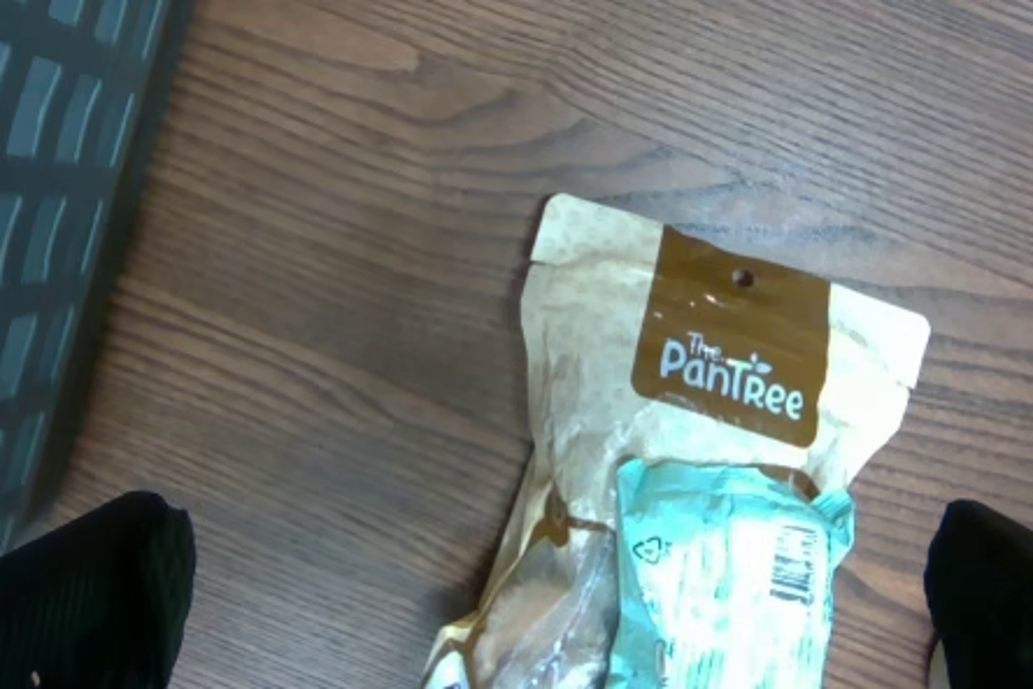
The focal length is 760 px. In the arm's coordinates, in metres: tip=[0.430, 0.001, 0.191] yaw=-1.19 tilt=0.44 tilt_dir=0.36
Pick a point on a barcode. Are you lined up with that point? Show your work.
Barcode: pixel (792, 580)
Going straight down, the gripper lands at: (535, 362)
Offset right in the picture ≈ 0.081 m
Offset up in the picture ≈ -0.064 m
Picture right, in the arm's axes = (cos(yaw), sin(yaw)) = (cos(-1.19), sin(-1.19)) = (0.372, -0.928)
Picture up, in the arm's axes = (-sin(yaw), cos(yaw)) = (0.928, 0.372)
Move = offset right * picture right + offset up * picture up = 0.081 * (0.372, -0.928) + (-0.064) * (0.928, 0.372) = (-0.029, -0.099) m
Target = tip + move = (0.430, 0.001) + (-0.029, -0.099) = (0.401, -0.098) m
Distance to move = sqrt((-0.029)^2 + (-0.099)^2) = 0.103 m
Lined up (within 0.02 m)? 0.103 >= 0.02, so no
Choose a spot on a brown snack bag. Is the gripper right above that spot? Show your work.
Brown snack bag: pixel (715, 361)
Going straight down, the gripper lands at: (535, 362)
Offset right in the picture ≈ 0.062 m
Offset up in the picture ≈ 0.001 m
Picture right, in the arm's axes = (cos(yaw), sin(yaw)) = (cos(-1.19), sin(-1.19)) = (0.372, -0.928)
Picture up, in the arm's axes = (-sin(yaw), cos(yaw)) = (0.928, 0.372)
Move = offset right * picture right + offset up * picture up = 0.062 * (0.372, -0.928) + 0.001 * (0.928, 0.372) = (0.024, -0.057) m
Target = tip + move = (0.430, 0.001) + (0.024, -0.057) = (0.454, -0.056) m
Distance to move = sqrt(0.024^2 + (-0.057)^2) = 0.062 m
Lined up (within 0.02 m)? 0.062 >= 0.02, so no
